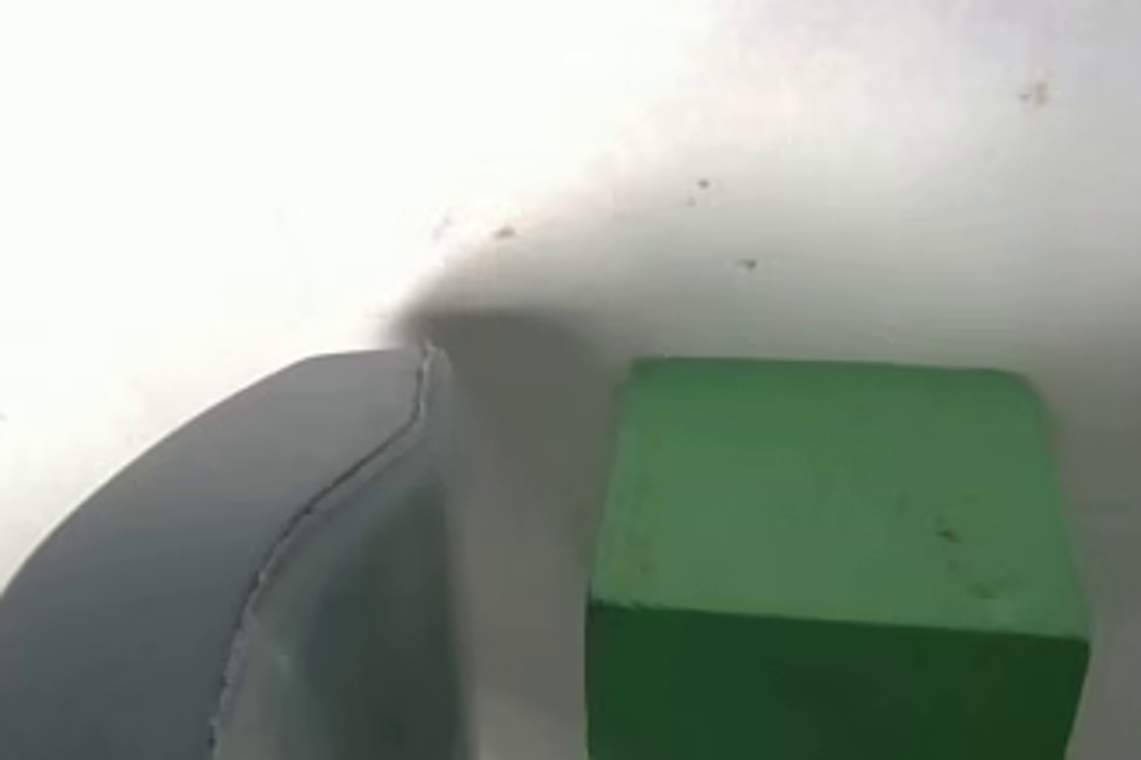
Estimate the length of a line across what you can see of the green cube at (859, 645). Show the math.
Physical size ≈ 3.9 cm
Edge pixels: (591, 629), (1087, 660)
Apparent size = √((1087 - 591)² + (660 - 629)²) = 497 px
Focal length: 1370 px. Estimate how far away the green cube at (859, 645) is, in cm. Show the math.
Depth = focal length · physical size / apparent size = 1370 · 3.9 / 497 = 10.8 cm
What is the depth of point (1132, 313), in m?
0.130
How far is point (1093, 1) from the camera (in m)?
0.115
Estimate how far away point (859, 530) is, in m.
0.116
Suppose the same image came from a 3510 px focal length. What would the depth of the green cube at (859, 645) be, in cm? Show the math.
Depth = focal length · physical size / apparent size = 3510 · 3.9 / 497 = 27.5 cm
